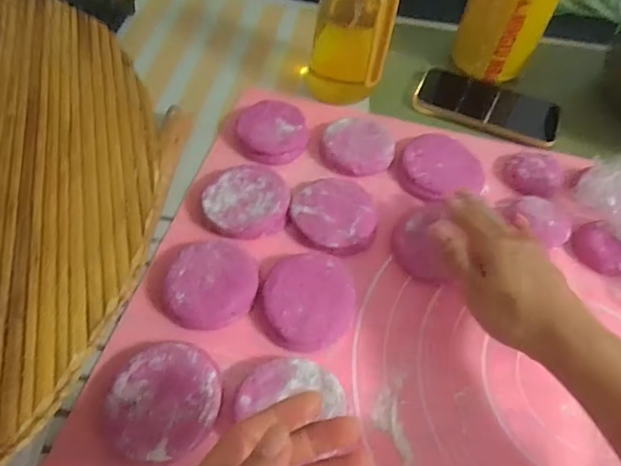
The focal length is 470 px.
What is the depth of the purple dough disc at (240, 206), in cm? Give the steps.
Opposite edges: (200, 201), (289, 201)
True span ≈ 8.0 cm
Span in the image = 289 - 200 = 89 px
Depth = focal length × true span / span in the image = 470 × 8.0 / 89 = 42.2 cm
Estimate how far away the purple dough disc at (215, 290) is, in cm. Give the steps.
Opposite edges: (162, 284), (258, 284)
True span ≈ 7.5 cm
Span in the image = 258 - 162 = 96 px
Depth = focal length × true span / span in the image = 470 × 7.5 / 96 = 36.7 cm
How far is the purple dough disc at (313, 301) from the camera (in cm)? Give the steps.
Opposite edges: (310, 251), (310, 352)
True span ≈ 7.9 cm
Span in the image = 352 - 251 = 101 px
Depth = focal length × true span / span in the image = 470 × 7.9 / 101 = 36.8 cm
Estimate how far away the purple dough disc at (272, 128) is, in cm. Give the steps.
Opposite edges: (234, 131), (309, 131)
True span ≈ 7.5 cm
Span in the image = 309 - 234 = 75 px
Depth = focal length × true span / span in the image = 470 × 7.5 / 75 = 47.0 cm
